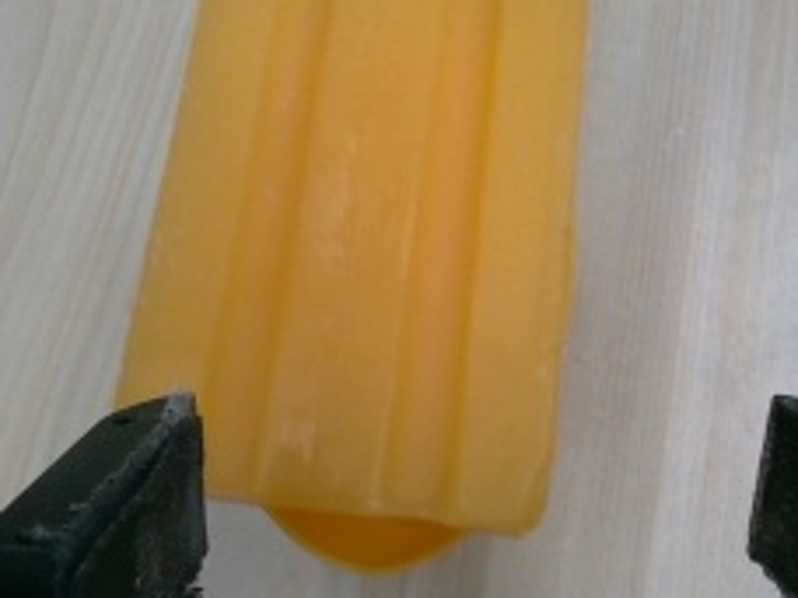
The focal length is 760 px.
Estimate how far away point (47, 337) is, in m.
0.220
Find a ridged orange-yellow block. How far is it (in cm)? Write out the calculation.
Pixel: (358, 281)
Edge pixels: (152, 234), (569, 281)
Apparent size = √((569 − 152)² + (281 − 234)²) = 420 px
Actual size ≈ 7.2 cm
Distance from the camera = focal length × actual size / apparent size = 760 × 7.2 / 420 = 13.0 cm
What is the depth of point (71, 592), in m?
0.064
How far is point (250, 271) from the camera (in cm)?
12.8
